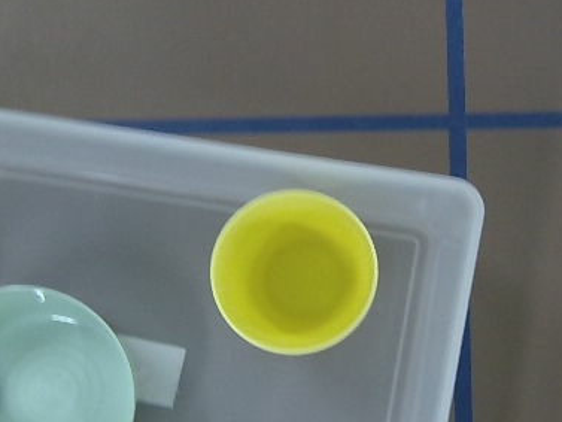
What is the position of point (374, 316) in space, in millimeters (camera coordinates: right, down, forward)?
(54, 61, 392)

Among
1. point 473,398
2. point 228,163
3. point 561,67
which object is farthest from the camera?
point 561,67

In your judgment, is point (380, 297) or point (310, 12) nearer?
point (380, 297)

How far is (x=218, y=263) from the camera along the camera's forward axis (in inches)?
12.68

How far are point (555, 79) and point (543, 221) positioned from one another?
8.4cm

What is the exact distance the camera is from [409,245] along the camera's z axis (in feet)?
1.298

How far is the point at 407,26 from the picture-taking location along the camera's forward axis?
416mm

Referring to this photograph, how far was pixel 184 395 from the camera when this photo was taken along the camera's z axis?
1.295ft

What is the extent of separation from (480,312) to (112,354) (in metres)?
0.212

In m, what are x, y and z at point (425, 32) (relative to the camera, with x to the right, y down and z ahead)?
(0.086, -0.105, 0.414)

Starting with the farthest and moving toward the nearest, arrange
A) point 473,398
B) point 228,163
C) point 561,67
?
point 561,67, point 473,398, point 228,163

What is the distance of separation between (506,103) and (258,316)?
0.190m

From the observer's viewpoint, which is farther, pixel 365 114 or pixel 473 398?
pixel 365 114

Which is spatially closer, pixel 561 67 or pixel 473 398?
pixel 473 398

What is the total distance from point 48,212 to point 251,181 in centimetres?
13.7

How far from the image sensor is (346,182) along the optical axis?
32.0cm

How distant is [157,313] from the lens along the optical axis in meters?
0.403

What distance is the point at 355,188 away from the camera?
1.072 ft

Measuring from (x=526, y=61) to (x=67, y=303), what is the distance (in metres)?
0.292

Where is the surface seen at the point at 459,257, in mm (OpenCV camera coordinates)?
(81, 21, 307)

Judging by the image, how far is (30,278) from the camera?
0.413 m

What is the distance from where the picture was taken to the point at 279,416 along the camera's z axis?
388 mm

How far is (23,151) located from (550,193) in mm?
295
